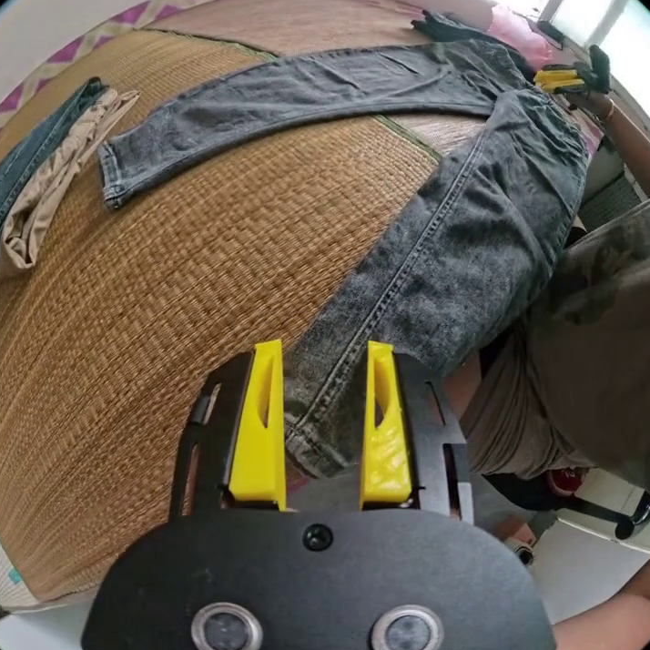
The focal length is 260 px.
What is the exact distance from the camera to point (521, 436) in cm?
39.5

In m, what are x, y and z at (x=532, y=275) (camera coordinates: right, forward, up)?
(0.306, 0.305, 0.079)

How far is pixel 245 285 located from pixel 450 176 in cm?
30.0

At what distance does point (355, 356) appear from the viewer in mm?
239

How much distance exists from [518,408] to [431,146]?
49.2cm

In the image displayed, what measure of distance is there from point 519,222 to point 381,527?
16.48 inches

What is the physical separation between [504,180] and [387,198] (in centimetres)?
23.4

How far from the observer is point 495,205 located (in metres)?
0.290

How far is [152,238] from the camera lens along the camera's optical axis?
0.869 feet

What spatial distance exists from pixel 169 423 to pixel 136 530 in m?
0.148

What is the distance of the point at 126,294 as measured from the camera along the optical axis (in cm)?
24.7

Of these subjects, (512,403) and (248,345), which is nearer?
(248,345)

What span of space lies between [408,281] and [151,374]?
0.289m

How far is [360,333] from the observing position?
24.6 centimetres

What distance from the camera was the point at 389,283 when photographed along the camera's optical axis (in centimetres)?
26.2

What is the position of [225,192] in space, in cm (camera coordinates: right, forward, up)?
(-12.3, 28.5, 16.6)

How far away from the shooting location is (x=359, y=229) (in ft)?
0.924

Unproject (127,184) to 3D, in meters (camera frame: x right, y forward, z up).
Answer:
(-0.269, 0.261, 0.198)

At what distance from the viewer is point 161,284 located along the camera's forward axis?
0.253 metres
